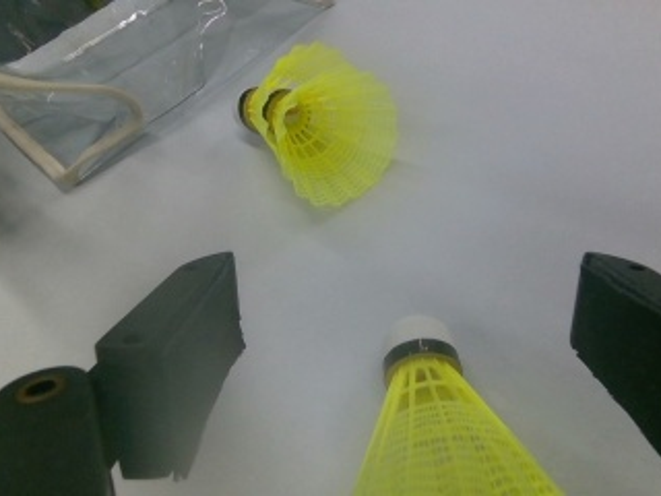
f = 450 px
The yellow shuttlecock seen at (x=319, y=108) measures 6 centimeters across.
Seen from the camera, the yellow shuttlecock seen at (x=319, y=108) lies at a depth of 24 centimeters.
